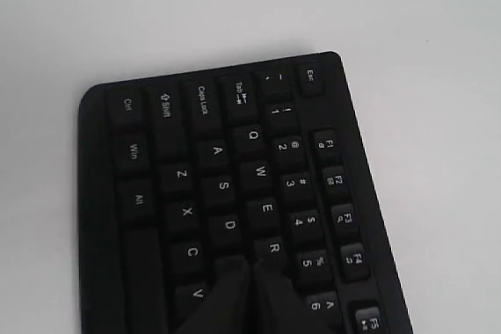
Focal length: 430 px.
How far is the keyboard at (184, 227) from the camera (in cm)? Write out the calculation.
Actual size ≈ 14.4 cm
Endpoints: (79, 233), (381, 218)
Size in pixels = √((381 - 79)² + (233 - 218)²) = 302 px
Distance from the camera = focal length × actual size / size in pixels = 430 × 14.4 / 302 = 20.5 cm
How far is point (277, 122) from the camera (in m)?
0.216
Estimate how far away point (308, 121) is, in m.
0.220
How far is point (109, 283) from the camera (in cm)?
19.7
